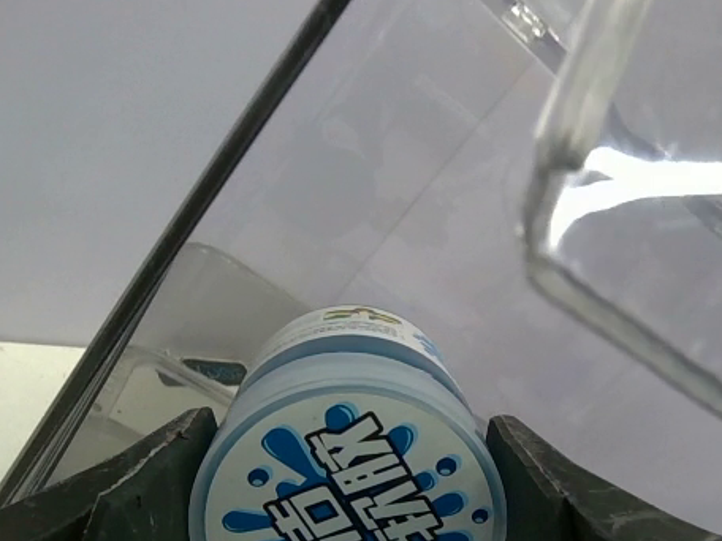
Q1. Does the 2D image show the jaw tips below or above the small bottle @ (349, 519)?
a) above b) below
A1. a

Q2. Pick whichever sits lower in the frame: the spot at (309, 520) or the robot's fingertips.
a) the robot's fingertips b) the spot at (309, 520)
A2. b

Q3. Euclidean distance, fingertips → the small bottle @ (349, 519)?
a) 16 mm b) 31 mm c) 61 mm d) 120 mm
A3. b

